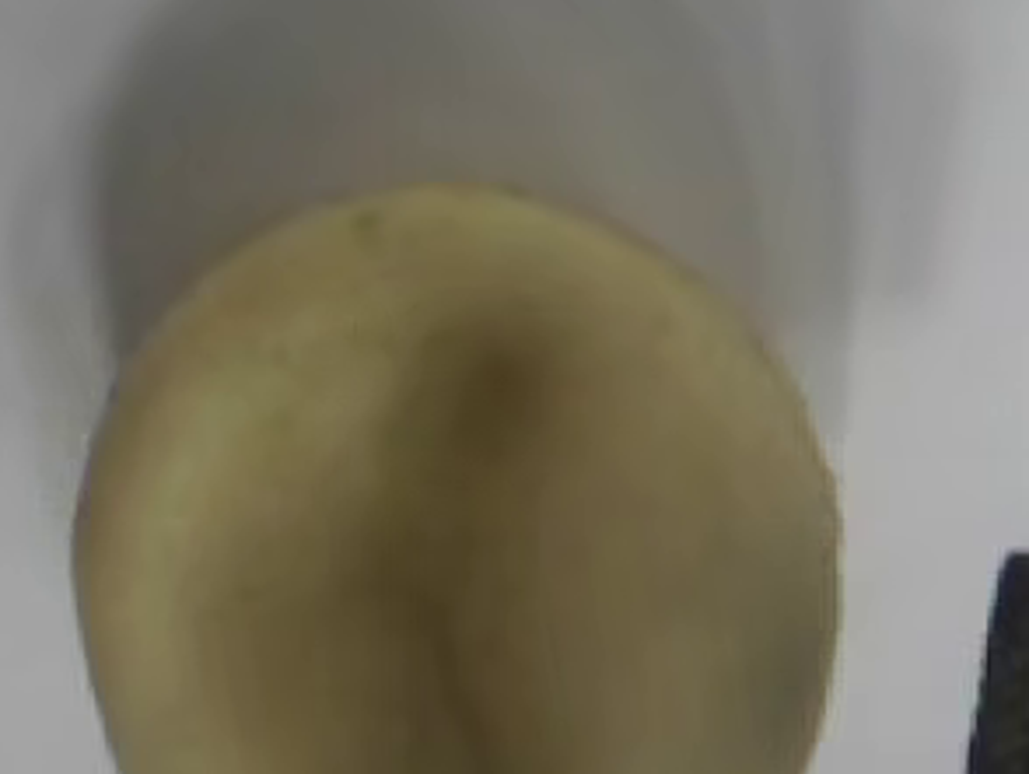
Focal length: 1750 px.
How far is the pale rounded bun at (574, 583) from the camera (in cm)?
13.2
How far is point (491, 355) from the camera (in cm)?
12.7
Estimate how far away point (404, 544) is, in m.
0.13
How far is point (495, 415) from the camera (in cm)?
12.6
